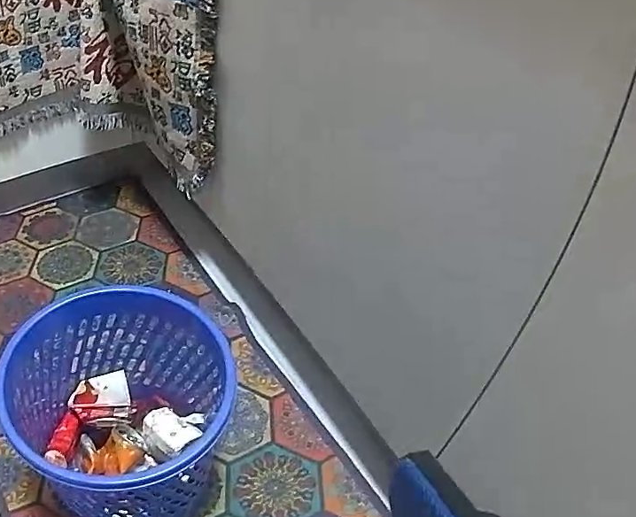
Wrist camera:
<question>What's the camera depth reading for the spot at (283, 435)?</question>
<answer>The depth is 783 mm.</answer>
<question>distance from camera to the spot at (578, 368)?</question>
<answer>Maybe 415 mm.</answer>
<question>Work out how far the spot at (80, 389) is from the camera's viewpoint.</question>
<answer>It's about 650 mm away.</answer>
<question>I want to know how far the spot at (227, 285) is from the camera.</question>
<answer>992 mm.</answer>
